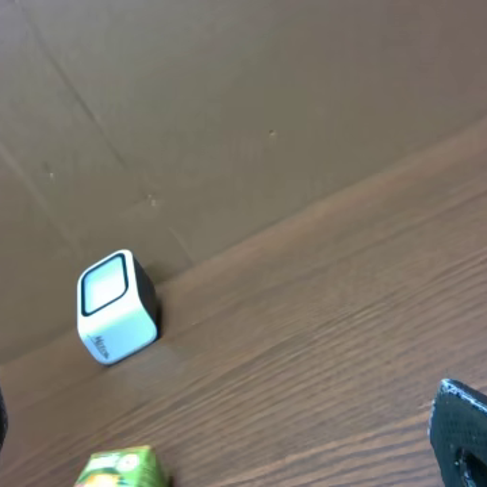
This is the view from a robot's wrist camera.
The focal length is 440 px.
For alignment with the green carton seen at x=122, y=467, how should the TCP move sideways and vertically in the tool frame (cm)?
7.0 centimetres left and 21.1 centimetres down
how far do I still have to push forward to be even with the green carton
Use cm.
14.9 centimetres
